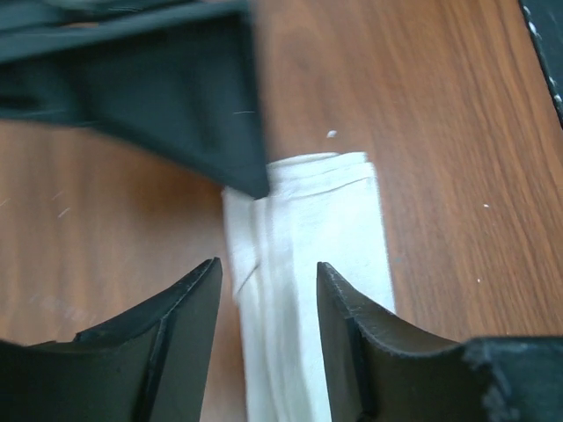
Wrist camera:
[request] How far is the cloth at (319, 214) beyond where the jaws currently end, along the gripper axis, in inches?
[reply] 2 inches
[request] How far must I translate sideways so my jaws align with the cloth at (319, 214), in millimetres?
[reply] right: 28 millimetres
